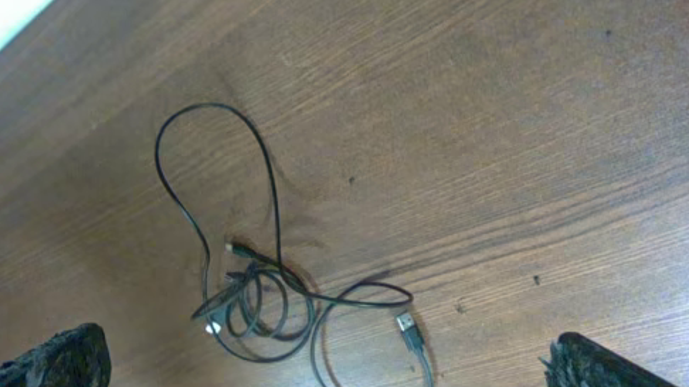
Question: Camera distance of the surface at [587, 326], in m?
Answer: 0.335 meters

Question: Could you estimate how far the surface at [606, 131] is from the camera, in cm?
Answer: 31.6 centimeters

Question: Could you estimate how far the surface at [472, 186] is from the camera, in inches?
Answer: 13.8 inches

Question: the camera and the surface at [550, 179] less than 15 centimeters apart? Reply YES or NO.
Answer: NO

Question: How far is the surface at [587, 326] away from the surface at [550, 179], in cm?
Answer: 10.9 centimeters

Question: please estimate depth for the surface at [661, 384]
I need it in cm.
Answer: 7.1 centimeters

